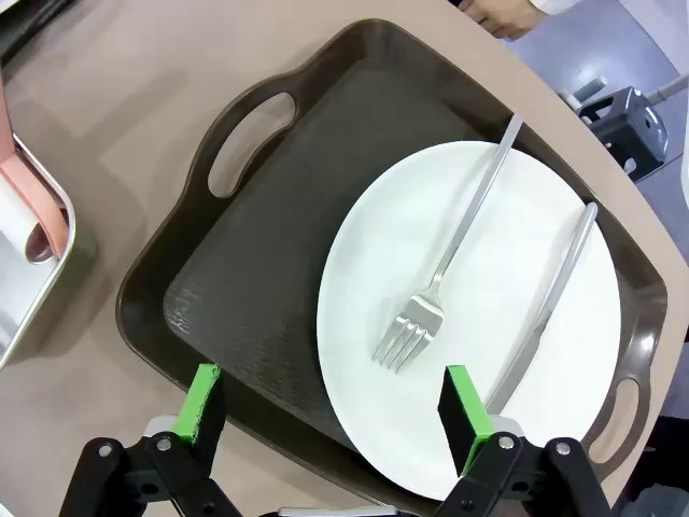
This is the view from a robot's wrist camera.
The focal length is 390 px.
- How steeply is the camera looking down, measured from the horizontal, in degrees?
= 76
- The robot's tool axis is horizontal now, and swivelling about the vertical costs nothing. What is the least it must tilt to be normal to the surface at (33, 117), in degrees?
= 90
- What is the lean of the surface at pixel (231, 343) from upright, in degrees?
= 89
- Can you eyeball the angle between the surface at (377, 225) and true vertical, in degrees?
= 84
